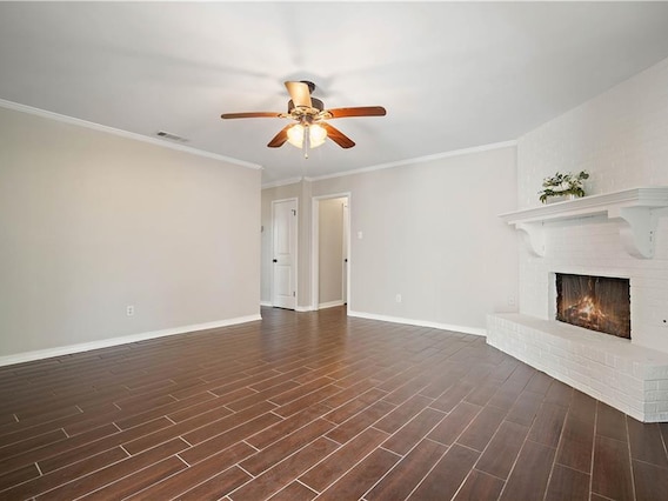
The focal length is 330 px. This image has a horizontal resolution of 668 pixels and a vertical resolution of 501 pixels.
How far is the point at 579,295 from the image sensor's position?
336 centimetres

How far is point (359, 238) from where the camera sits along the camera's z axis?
230 inches

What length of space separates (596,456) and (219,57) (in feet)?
11.4

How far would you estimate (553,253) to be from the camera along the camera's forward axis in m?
3.58

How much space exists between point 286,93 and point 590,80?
262 cm

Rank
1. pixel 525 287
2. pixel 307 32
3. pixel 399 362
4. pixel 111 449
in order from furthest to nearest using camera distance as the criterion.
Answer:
1. pixel 525 287
2. pixel 399 362
3. pixel 307 32
4. pixel 111 449

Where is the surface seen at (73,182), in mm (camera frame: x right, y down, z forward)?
(-2871, -746, 3708)

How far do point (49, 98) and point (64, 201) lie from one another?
1046 mm

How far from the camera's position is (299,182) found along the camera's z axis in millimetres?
6465

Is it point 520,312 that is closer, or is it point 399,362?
point 399,362

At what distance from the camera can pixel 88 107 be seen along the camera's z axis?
339 centimetres

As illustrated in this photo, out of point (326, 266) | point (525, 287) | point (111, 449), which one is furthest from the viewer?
point (326, 266)

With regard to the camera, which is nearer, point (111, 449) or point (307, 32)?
point (111, 449)

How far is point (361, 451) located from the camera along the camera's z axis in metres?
1.84

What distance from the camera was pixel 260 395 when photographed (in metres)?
2.57

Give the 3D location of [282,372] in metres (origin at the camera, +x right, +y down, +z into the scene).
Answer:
(-0.47, 1.12, 3.07)

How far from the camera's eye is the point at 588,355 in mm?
2597

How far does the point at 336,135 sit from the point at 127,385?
2.83 meters

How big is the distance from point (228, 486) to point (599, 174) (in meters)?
3.75

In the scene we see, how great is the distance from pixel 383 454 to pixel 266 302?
5653 millimetres

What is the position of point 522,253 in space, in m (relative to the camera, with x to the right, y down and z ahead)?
(2.32, 0.04, 4.06)

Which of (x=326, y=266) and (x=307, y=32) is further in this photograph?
(x=326, y=266)

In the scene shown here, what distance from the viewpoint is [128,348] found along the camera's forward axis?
3851 millimetres
